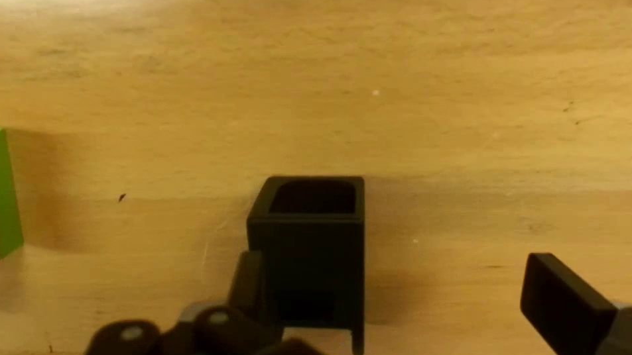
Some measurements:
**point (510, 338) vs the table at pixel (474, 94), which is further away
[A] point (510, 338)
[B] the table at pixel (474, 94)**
A

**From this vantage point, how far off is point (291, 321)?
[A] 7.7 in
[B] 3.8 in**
A

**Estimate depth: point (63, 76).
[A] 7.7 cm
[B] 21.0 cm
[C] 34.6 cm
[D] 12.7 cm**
B

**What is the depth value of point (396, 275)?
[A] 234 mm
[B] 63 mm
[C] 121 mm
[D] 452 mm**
A

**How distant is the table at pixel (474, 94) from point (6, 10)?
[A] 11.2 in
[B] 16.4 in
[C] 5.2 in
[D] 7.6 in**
D

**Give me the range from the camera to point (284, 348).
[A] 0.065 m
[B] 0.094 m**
B

